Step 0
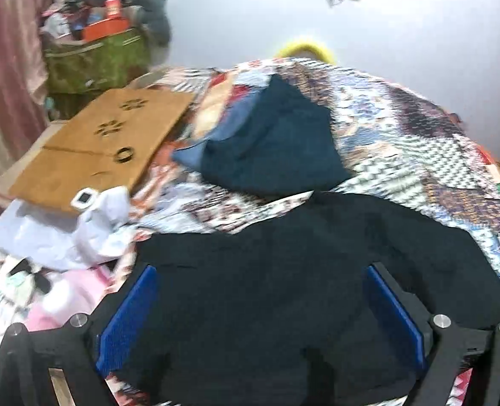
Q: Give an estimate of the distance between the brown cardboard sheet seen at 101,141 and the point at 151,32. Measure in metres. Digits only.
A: 1.142
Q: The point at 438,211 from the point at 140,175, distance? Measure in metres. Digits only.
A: 0.560
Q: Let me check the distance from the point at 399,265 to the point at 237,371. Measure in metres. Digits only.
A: 0.181
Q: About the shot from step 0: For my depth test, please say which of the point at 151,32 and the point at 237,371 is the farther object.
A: point at 151,32
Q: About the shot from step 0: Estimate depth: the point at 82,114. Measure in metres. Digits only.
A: 0.623
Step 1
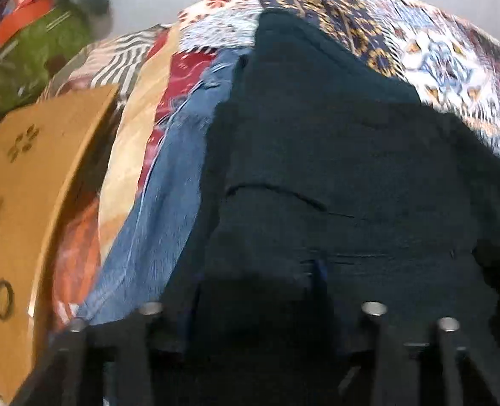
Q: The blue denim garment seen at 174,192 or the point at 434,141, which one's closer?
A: blue denim garment seen at 174,192
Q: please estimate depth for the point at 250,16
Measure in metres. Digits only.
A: 0.251
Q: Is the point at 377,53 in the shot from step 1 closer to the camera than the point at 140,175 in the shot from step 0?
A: Yes
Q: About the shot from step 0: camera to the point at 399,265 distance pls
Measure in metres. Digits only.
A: 0.226
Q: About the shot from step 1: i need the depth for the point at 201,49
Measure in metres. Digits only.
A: 0.223
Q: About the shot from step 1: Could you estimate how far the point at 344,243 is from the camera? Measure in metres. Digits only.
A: 0.120
